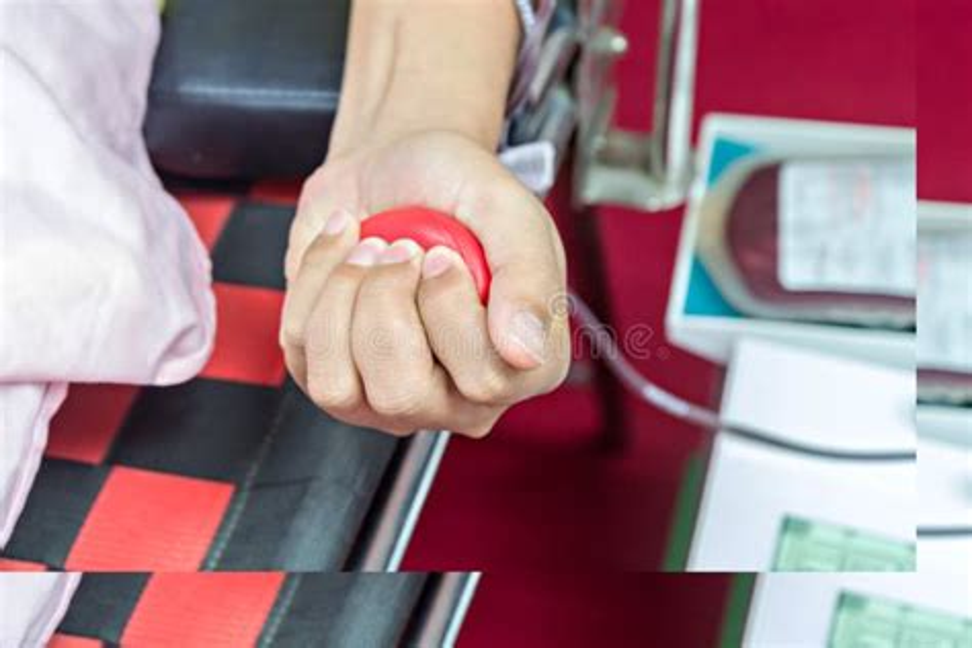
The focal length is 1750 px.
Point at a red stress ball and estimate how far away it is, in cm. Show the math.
Position in the image: (433, 236)
Endpoints: (376, 214), (489, 267)
Span in the image = √((489 - 376)² + (267 - 214)²) = 125 px
Actual span ≈ 4.6 cm
Distance = focal length × actual span / span in the image = 1750 × 4.6 / 125 = 64.4 cm
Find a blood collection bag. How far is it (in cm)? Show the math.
Position in the image: (815, 238)
Endpoints: (700, 226), (913, 251)
Span in the image = √((913 - 700)² + (251 - 226)²) = 214 px
Actual span ≈ 12.1 cm
Distance = focal length × actual span / span in the image = 1750 × 12.1 / 214 = 98.9 cm
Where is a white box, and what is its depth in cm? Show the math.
Position in the image: (692, 277)
Endpoints: (724, 361), (792, 119)
Span in the image = √((792 - 724)² + (361 - 119)²) = 251 px
Actual span ≈ 14.4 cm
Distance = focal length × actual span / span in the image = 1750 × 14.4 / 251 = 100.4 cm
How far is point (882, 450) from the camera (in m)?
0.835
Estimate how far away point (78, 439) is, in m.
0.746
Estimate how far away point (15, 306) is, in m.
0.687
